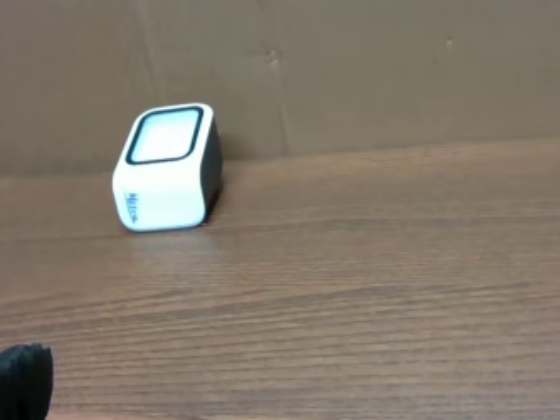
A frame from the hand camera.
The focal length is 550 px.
With the gripper as reference, the white barcode scanner sits to the left.
The approach depth from the fingertips to the white barcode scanner is about 389 mm.
